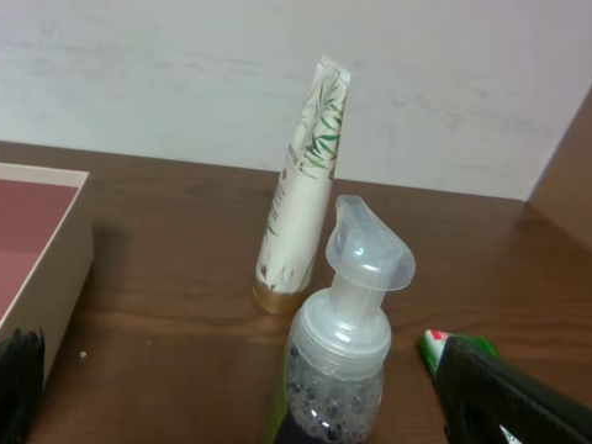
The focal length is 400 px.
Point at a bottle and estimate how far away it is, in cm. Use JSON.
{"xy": [339, 332], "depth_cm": 16.6}
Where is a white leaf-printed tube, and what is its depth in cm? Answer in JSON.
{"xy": [285, 263], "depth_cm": 32.7}
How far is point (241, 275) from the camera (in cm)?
39.4
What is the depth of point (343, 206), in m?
0.19
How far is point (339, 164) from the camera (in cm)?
62.9
